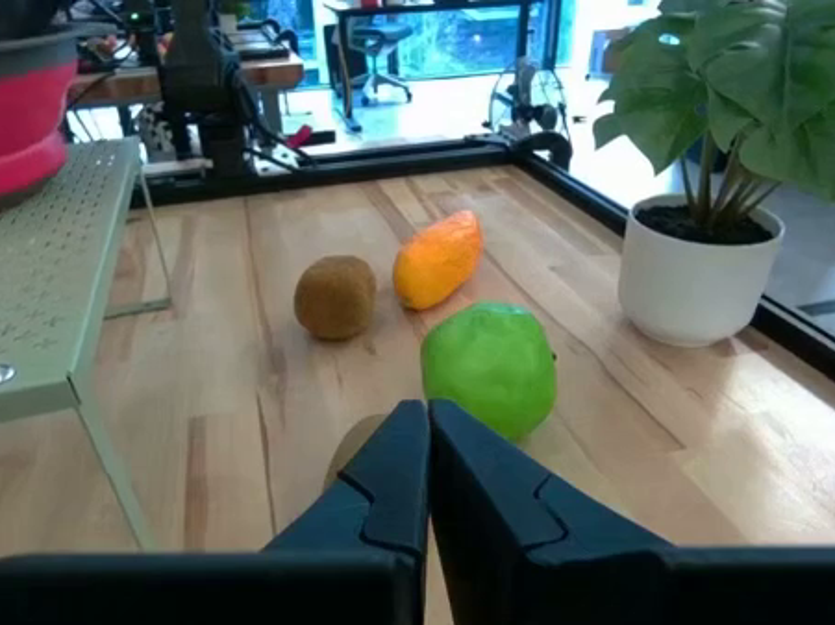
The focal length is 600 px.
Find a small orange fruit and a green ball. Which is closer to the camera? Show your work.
Small orange fruit: pixel (439, 256), depth ≈ 46.6 cm
Green ball: pixel (487, 359), depth ≈ 31.0 cm
Comparison: 31.0 < 46.6
Closer: green ball
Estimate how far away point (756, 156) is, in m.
0.282
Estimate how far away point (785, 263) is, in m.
2.340
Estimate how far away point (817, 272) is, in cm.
226.8
